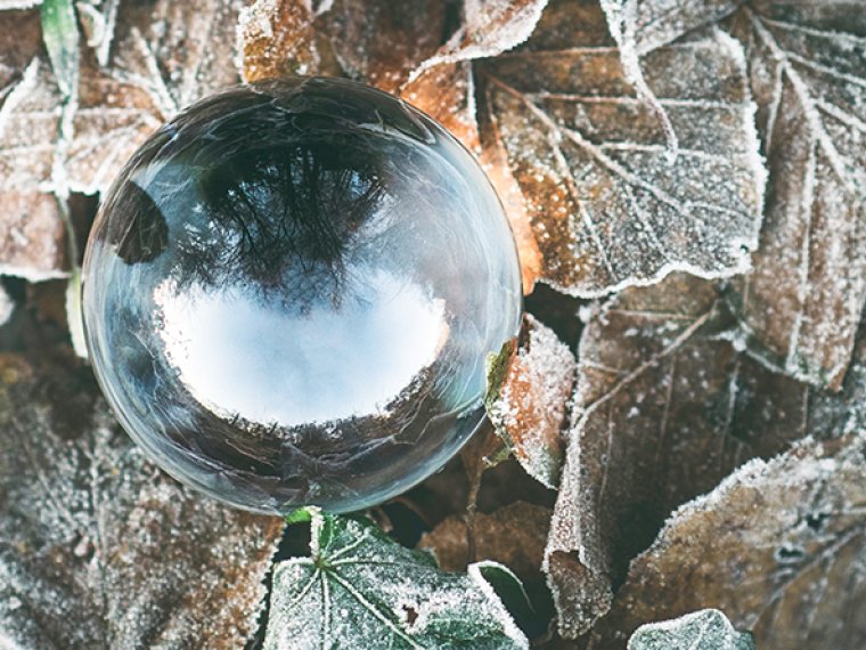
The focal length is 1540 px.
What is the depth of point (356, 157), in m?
0.274
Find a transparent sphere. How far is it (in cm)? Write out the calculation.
Pixel: (300, 294)
Endpoints: (166, 469), (433, 123)
Apparent size = √((433 − 166)² + (469 − 123)²) = 437 px
Real size ≈ 7.8 cm
Distance = focal length × real size ÷ apparent size = 1540 × 7.8 ÷ 437 = 27.5 cm
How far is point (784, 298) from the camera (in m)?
0.329
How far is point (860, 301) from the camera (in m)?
0.324
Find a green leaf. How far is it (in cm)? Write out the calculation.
Pixel: (383, 595)
Endpoints: (274, 582), (513, 620)
Apparent size = √((513 − 274)² + (620 − 582)²) = 242 px
Real size ≈ 4.8 cm
Distance = focal length × real size ÷ apparent size = 1540 × 4.8 ÷ 242 = 30.5 cm
